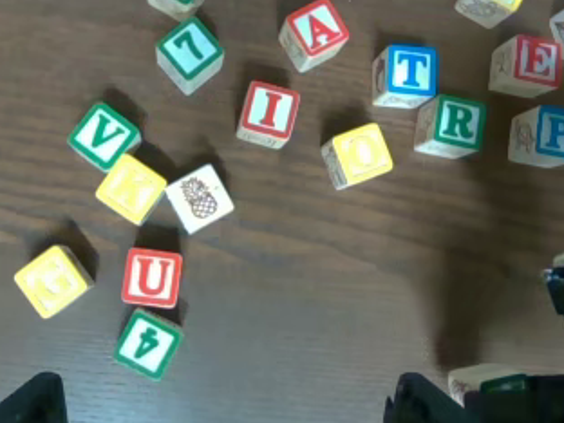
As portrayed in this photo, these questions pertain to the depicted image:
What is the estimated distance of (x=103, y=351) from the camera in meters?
0.345

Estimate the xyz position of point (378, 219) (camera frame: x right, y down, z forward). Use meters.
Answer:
(0.060, 0.005, 0.382)

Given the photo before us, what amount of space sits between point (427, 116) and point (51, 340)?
26.7cm

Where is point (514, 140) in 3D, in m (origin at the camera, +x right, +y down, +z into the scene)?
(0.148, -0.046, 0.394)

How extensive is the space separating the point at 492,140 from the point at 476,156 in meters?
0.016

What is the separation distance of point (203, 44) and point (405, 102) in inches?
5.13

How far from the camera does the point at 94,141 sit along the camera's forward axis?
0.324 metres

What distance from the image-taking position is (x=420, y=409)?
8.5 centimetres

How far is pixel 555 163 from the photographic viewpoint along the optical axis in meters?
0.386

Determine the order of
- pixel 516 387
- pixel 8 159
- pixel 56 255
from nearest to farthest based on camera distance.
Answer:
pixel 516 387 < pixel 56 255 < pixel 8 159

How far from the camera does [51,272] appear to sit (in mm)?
314

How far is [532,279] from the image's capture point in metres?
0.397

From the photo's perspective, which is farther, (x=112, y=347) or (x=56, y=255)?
(x=112, y=347)

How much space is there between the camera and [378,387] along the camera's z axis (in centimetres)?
37.4

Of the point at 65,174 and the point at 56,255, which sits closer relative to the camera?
the point at 56,255

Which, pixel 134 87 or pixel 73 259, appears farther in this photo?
pixel 134 87

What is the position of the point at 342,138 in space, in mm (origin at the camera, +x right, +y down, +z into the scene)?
(34, -43, 350)

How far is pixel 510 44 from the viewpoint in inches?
14.99

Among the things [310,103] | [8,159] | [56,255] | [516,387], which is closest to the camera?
[516,387]

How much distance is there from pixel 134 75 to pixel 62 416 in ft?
0.978

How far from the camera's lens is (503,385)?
30.5cm

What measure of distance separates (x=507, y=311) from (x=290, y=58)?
214 millimetres

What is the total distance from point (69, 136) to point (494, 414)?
0.906 feet
